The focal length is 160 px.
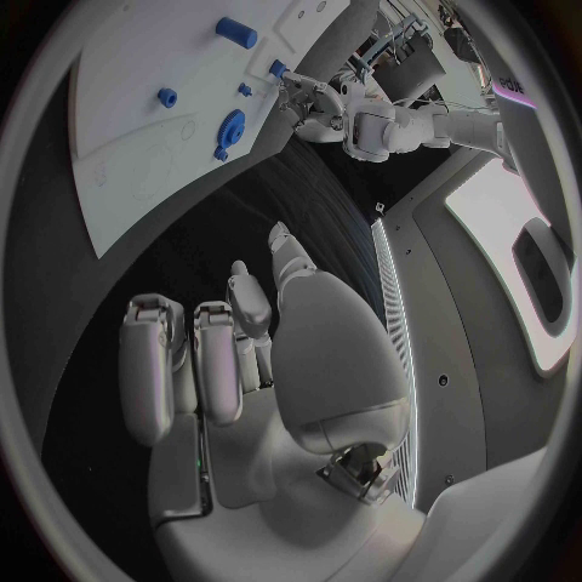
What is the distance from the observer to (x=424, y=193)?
1816mm

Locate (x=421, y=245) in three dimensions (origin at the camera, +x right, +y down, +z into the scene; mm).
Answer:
(1703, -454, 1618)

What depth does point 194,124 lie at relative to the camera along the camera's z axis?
15.4cm

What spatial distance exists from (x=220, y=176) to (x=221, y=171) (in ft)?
0.06

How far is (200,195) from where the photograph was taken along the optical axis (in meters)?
0.35

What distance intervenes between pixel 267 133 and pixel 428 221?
2.37 meters

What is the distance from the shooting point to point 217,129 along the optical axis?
206mm

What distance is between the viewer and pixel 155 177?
0.15m

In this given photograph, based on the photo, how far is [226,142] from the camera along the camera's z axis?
23.9 cm

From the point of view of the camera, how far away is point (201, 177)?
303 mm

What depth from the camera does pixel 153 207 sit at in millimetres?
187

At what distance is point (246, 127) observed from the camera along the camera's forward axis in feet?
0.93

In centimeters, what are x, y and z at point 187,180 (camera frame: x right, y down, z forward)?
(-17.5, -15.5, 23.1)

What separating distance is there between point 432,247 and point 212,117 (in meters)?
2.32

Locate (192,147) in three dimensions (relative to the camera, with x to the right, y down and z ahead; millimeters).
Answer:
(-141, -172, 184)

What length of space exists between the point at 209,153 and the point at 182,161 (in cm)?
6.8
